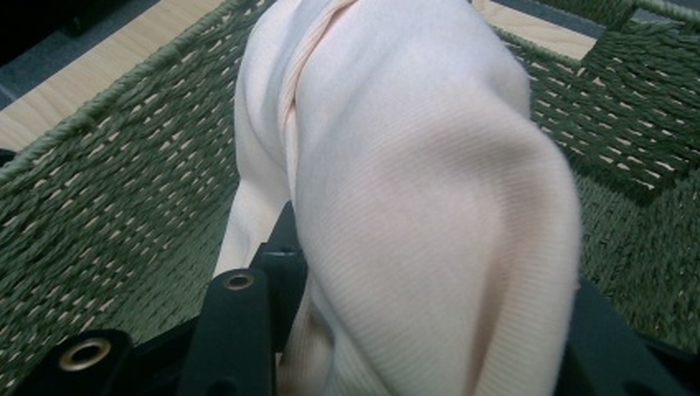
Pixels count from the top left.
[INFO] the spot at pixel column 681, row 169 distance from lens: 22.2 centimeters
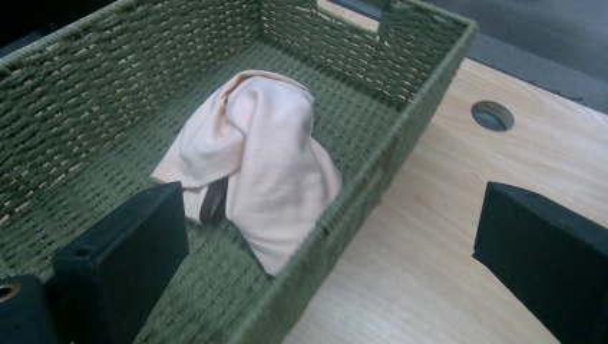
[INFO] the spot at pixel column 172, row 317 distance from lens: 23.9 centimeters
